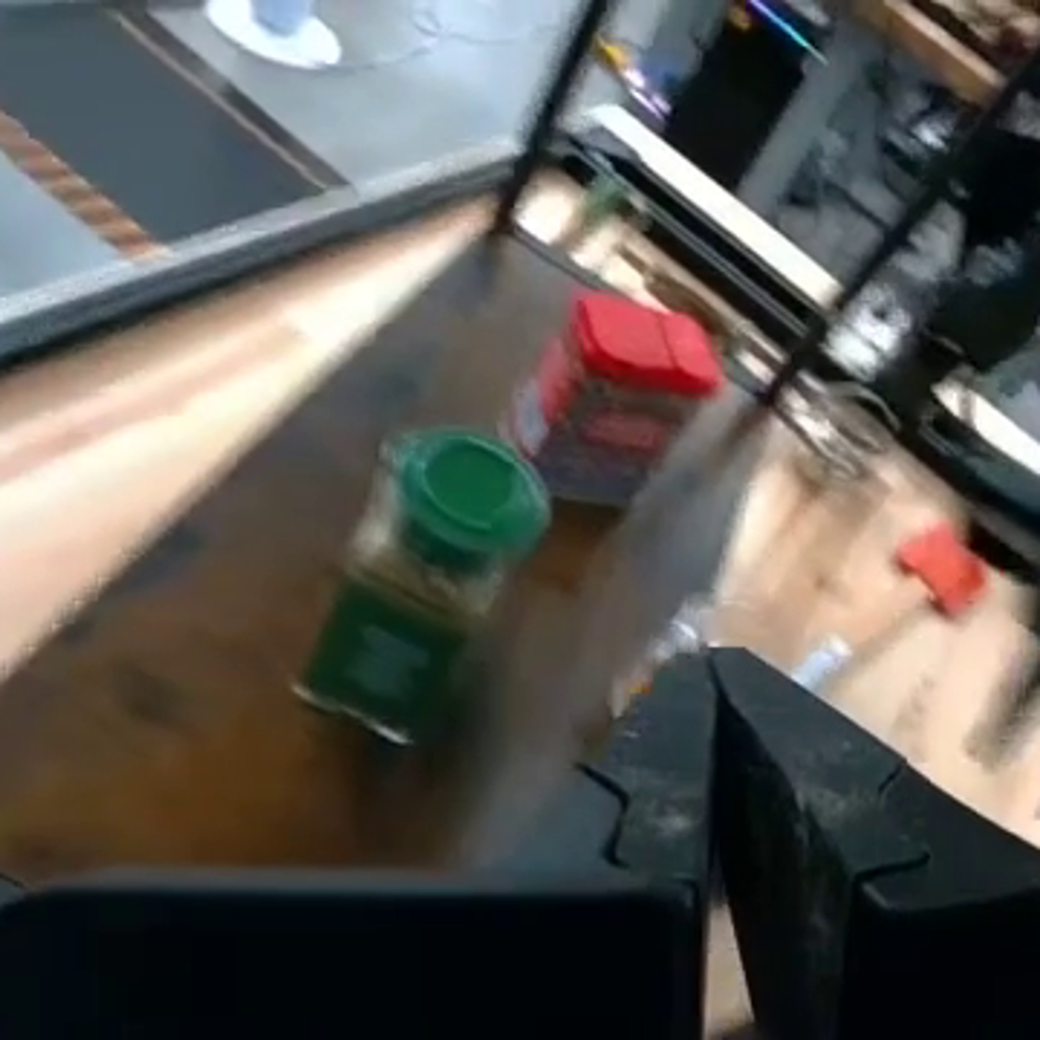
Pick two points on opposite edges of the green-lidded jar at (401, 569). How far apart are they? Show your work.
Physical size ≈ 4.2 cm
Edge pixels: (351, 547), (488, 609)
Size in pixels = √((488 − 351)² + (609 − 547)²) = 150 px
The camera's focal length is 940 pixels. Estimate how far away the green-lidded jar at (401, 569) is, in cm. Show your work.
Depth = focal length × physical size / size in pixels = 940 × 4.2 / 150 = 26.3 cm
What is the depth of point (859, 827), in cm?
6.4
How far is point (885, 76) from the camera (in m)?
2.056
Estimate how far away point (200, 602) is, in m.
0.313
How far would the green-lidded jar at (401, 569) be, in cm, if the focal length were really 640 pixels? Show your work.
Depth = focal length × physical size / size in pixels = 640 × 4.2 / 150 = 17.9 cm
